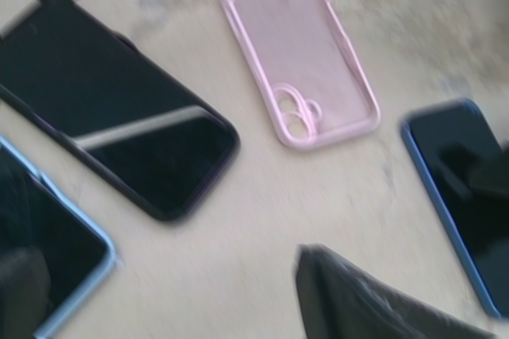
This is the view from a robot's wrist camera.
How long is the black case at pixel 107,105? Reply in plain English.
It's 151mm long.

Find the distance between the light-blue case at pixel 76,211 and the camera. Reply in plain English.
263mm.

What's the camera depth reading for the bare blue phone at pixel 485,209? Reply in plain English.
I'd estimate 329mm.

